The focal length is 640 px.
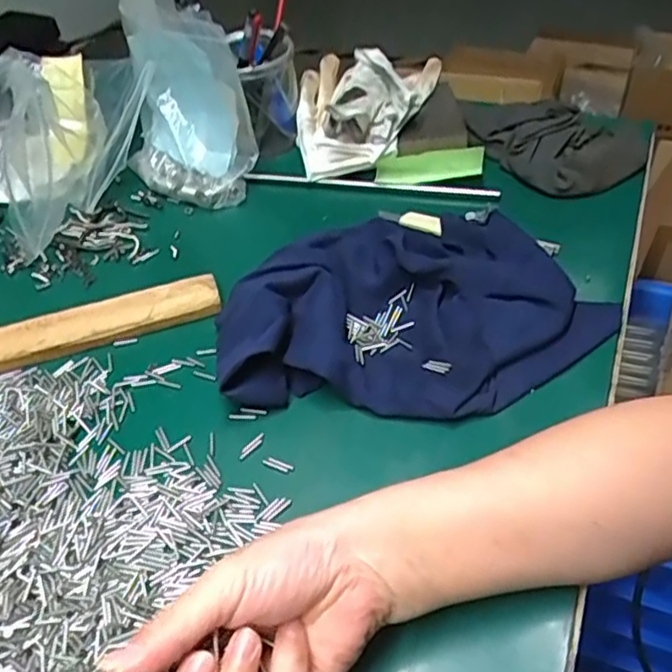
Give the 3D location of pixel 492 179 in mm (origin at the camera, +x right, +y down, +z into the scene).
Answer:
(145, -145, 599)

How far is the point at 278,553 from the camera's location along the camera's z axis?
0.275 m

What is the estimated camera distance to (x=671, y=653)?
0.814 meters

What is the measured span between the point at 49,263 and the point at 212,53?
0.728 ft

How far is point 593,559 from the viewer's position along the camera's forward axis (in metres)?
0.308

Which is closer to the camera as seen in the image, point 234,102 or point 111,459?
point 111,459

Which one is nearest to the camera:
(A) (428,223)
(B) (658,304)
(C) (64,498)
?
(C) (64,498)

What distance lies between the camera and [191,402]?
1.422 ft

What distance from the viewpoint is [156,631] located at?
0.245m

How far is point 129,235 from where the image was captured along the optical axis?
561 mm

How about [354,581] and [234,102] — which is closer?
[354,581]

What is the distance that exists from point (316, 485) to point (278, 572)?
0.118 metres

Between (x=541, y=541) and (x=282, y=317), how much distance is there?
20.3 cm

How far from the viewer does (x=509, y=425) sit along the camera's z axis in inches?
16.01

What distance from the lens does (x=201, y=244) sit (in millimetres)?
557

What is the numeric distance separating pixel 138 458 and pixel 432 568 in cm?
20.5

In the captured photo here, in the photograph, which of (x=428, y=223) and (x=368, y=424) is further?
(x=428, y=223)

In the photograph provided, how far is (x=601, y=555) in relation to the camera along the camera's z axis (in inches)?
12.14

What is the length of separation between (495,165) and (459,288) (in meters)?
0.202

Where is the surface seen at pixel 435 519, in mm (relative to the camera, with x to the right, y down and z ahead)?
(46, 85, 300)

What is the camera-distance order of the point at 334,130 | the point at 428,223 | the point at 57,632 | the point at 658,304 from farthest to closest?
the point at 658,304, the point at 334,130, the point at 428,223, the point at 57,632

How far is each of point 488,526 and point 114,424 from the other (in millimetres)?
254

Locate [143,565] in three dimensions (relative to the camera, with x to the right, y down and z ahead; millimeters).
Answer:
(-106, 127, 356)
